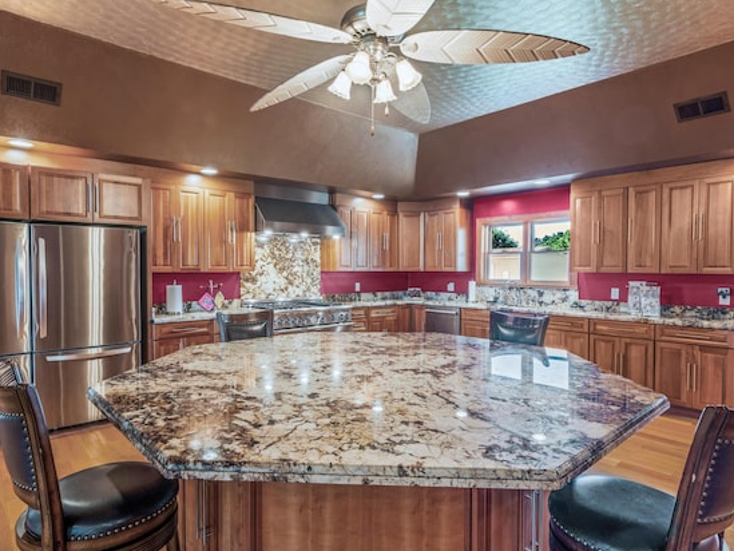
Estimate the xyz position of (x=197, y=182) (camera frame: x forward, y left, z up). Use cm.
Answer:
(487, 185, 101)

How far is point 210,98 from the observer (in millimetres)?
4186

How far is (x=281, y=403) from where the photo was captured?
5.18 ft

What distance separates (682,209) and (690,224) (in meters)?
0.16

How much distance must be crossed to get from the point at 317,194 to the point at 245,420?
5.12 meters

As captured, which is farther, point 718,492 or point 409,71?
point 409,71

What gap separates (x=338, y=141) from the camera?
210 inches

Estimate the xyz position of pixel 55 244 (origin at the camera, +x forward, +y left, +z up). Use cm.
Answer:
(370, 261, 26)

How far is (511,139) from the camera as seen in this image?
17.1ft

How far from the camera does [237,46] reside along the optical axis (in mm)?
3507

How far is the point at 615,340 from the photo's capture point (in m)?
4.80

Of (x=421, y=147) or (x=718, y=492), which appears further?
(x=421, y=147)

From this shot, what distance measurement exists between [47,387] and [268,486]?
3319mm

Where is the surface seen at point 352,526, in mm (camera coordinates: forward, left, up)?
(1337, 45, -747)

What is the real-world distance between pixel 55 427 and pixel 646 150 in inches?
233

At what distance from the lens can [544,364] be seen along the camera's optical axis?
228cm

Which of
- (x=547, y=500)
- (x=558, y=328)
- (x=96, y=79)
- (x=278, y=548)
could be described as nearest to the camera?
(x=278, y=548)

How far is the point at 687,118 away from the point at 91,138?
16.8 feet

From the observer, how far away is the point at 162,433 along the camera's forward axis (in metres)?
1.28

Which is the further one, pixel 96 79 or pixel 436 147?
pixel 436 147

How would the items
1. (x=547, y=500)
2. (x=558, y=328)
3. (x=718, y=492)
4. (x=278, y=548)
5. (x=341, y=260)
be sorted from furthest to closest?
(x=341, y=260) > (x=558, y=328) > (x=547, y=500) > (x=278, y=548) > (x=718, y=492)

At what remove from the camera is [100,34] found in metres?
3.35

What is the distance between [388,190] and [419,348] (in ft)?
13.0
